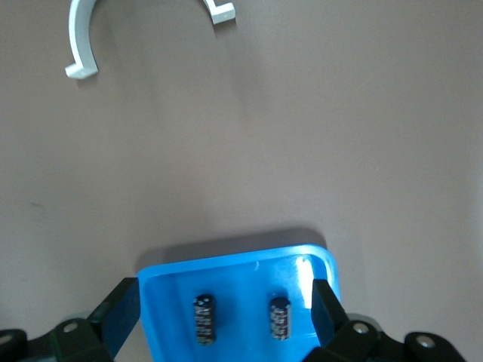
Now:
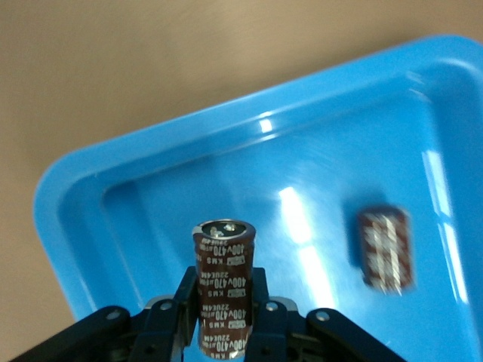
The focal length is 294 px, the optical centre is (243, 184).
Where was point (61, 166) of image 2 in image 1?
[146, 270]
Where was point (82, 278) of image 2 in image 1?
[148, 313]
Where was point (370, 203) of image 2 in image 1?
[281, 296]
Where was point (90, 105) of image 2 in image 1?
[158, 236]
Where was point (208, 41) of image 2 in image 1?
[215, 217]
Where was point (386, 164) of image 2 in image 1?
[290, 281]
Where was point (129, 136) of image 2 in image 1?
[175, 264]
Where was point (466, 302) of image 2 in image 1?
hidden
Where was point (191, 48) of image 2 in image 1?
[206, 219]
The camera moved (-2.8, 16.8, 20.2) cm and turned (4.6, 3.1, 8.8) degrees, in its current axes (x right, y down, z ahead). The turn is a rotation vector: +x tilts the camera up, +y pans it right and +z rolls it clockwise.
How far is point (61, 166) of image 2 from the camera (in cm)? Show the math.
Same point in image 1: (146, 270)
Lens distortion: small
Corrected for the turn = (146, 270) rotated by (-4.6, -3.1, -8.8) degrees = (142, 314)
Disparity in y = 314 - 166 = 148 px
Pixels from centre = 314 - 184 = 130 px
Depth = (focal length * move down - pixels from centre * move ahead) / disparity = (294 * 16.8 - 130 * 20.2) / 148 = (4939.2 - 2626) / 148 = 2313.2 / 148 = 15.6 cm
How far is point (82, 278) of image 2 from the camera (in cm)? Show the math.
Same point in image 1: (148, 313)
Lens distortion: small
Corrected for the turn = (148, 313) rotated by (-4.6, -3.1, -8.8) degrees = (150, 360)
Disparity in y = 360 - 278 = 82 px
Pixels from centre = 360 - 184 = 176 px
Depth = (focal length * move down - pixels from centre * move ahead) / disparity = (294 * 16.8 - 176 * 20.2) / 82 = (4939.2 - 3555.2) / 82 = 1384 / 82 = 16.9 cm
